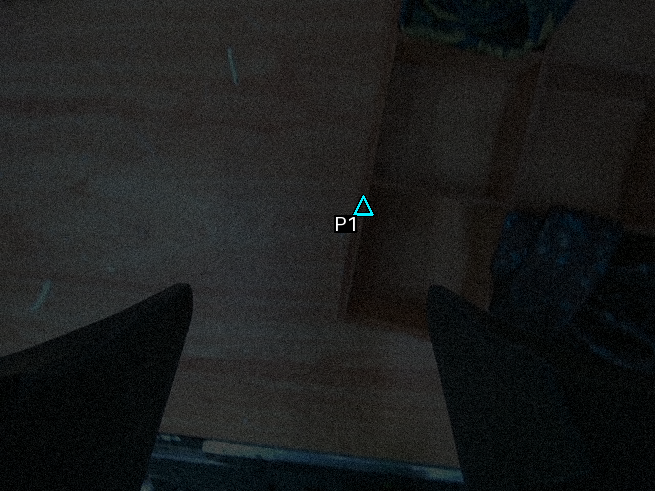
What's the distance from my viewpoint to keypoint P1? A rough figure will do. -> 0.24 m.
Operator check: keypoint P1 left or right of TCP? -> Right.
